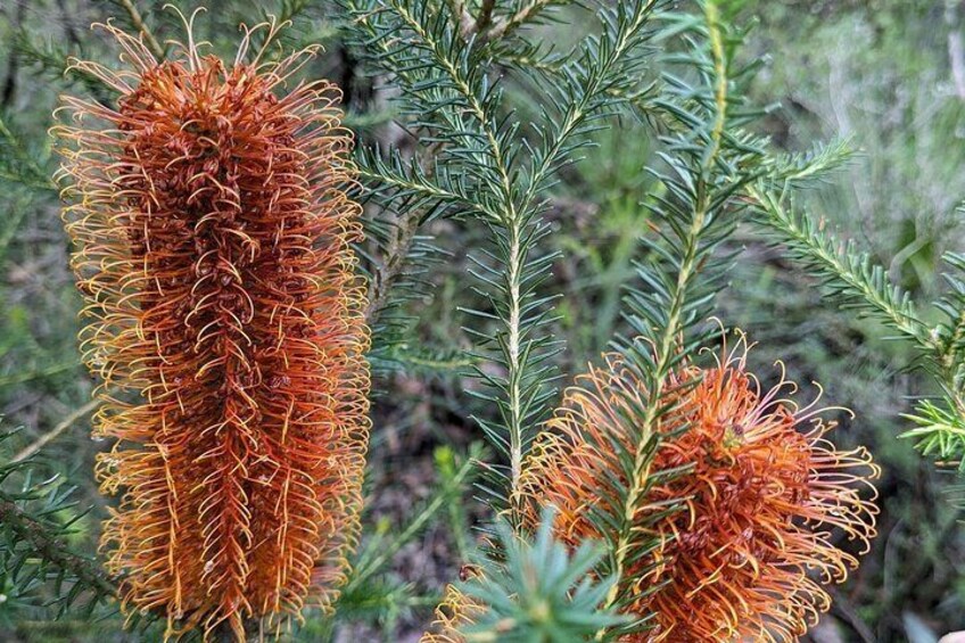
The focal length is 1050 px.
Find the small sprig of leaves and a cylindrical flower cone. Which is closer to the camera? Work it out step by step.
Small sprig of leaves: at (538, 591), depth ≈ 17.3 cm
Cylindrical flower cone: at (219, 331), depth ≈ 27.9 cm
Compare the depths: 17.3 < 27.9
Closer: small sprig of leaves
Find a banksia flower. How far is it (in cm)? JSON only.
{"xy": [723, 500], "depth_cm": 24.7}
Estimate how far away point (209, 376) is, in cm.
28.6
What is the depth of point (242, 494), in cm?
28.8
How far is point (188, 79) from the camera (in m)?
0.272
